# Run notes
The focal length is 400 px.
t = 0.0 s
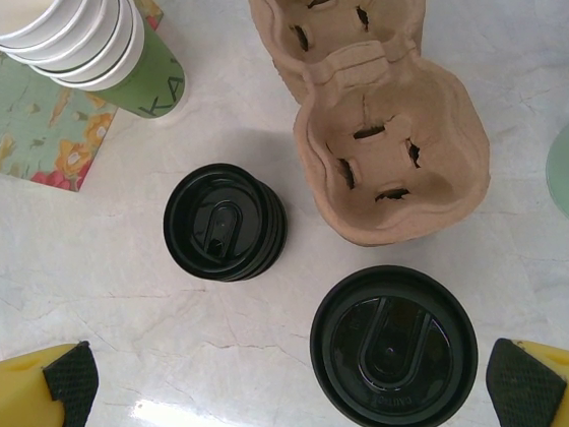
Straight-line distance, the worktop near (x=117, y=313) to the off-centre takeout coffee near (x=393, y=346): 282 millimetres.
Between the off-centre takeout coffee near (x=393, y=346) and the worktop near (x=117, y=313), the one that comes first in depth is the off-centre takeout coffee.
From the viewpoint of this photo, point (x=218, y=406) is 347 millimetres away.
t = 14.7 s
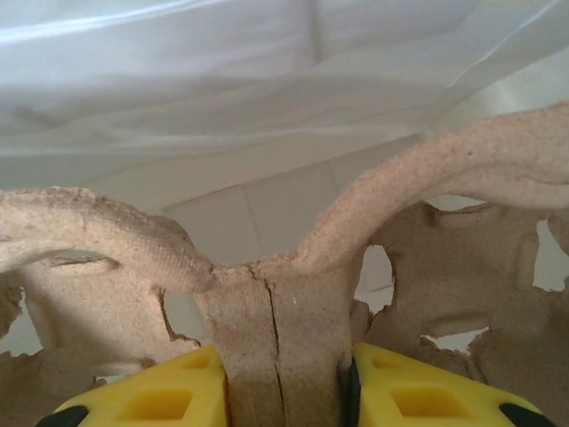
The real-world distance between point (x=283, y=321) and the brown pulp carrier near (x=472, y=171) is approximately 45 millimetres.
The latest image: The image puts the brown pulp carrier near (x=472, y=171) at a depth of 74 millimetres.
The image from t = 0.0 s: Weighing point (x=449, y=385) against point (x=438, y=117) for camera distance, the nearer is point (x=449, y=385).
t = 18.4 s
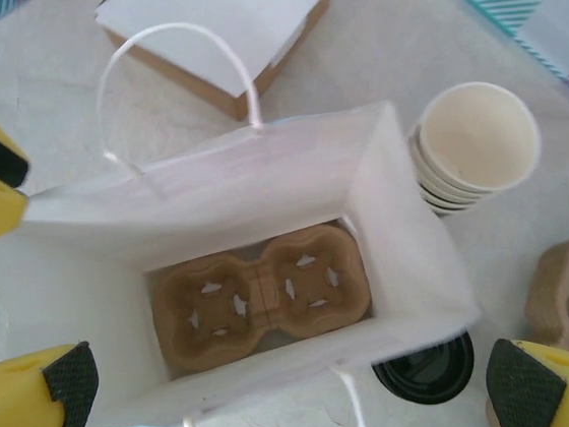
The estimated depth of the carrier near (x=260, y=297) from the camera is 398 millimetres.
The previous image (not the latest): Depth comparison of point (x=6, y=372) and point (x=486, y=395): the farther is point (x=6, y=372).
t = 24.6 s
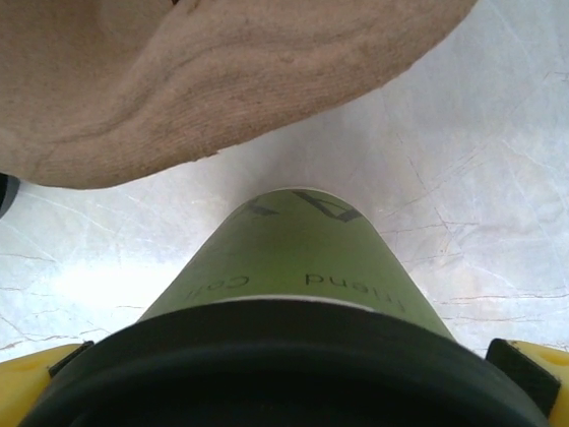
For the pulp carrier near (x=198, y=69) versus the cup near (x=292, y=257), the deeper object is the cup.
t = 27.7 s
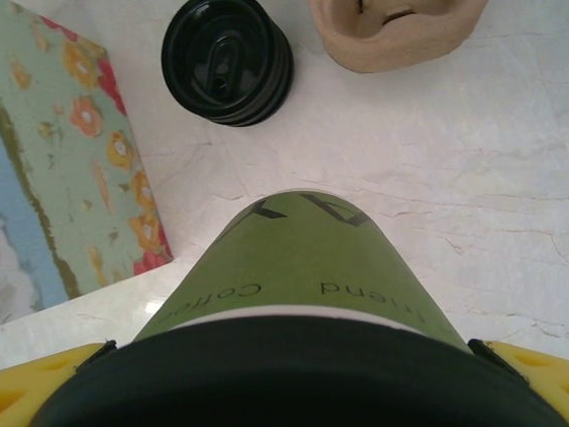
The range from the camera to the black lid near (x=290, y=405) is 51 millimetres.
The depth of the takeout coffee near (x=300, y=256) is 84 millimetres.
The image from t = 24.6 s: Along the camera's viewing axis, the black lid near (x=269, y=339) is 45 millimetres out.
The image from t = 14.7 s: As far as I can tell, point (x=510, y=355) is 104 millimetres from the camera.
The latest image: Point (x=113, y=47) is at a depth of 369 millimetres.
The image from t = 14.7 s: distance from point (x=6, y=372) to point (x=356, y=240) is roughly 104 millimetres
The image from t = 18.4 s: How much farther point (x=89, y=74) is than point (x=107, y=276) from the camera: 204 millimetres.
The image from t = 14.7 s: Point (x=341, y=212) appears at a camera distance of 71 millimetres.
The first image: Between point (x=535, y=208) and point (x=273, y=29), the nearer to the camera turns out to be point (x=273, y=29).
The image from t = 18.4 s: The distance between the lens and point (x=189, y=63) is 440 millimetres.
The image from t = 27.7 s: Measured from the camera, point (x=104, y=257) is 292 millimetres away.
